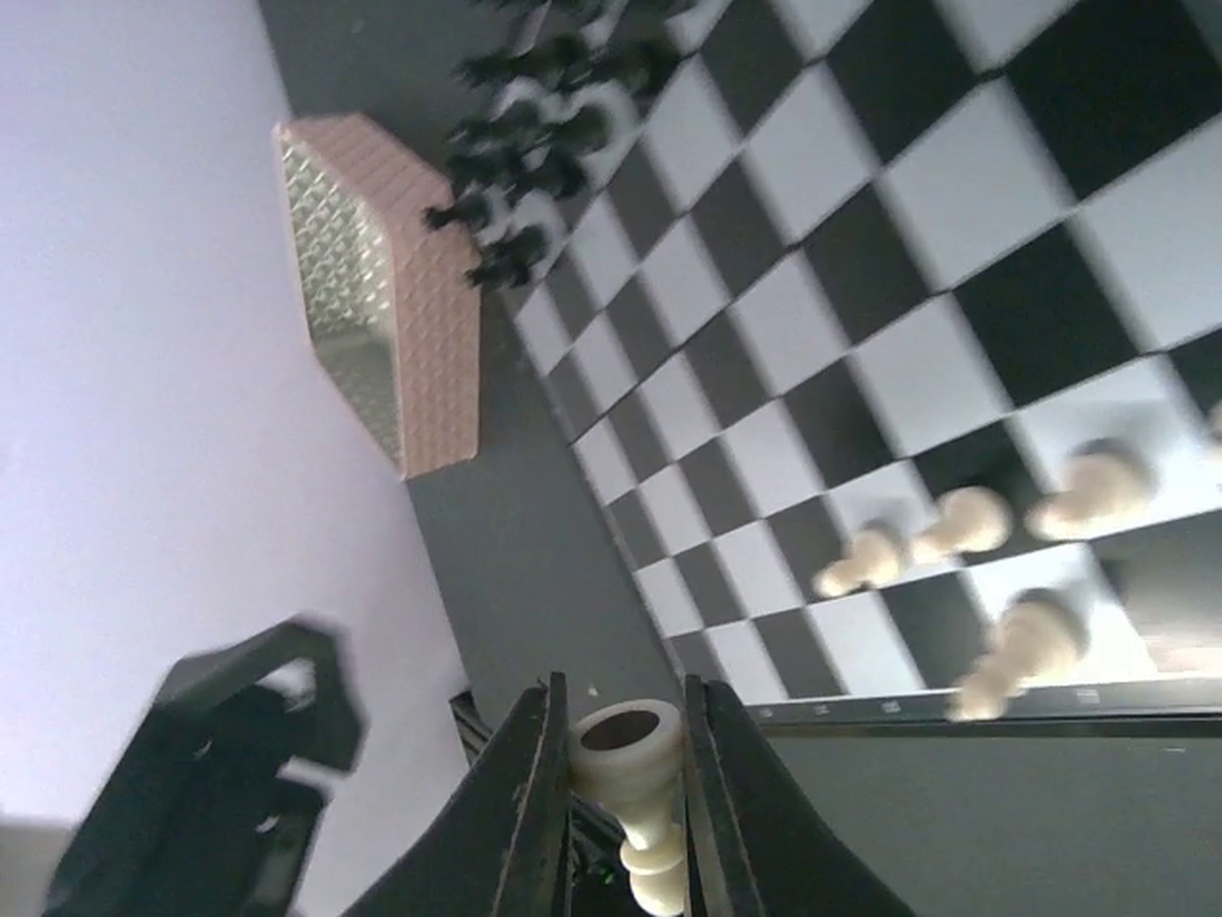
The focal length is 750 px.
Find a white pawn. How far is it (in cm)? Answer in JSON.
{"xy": [974, 524], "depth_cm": 17.4}
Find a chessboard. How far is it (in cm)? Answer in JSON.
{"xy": [892, 258], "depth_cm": 17.8}
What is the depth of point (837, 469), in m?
0.214
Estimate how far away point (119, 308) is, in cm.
58.5
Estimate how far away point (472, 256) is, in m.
0.386
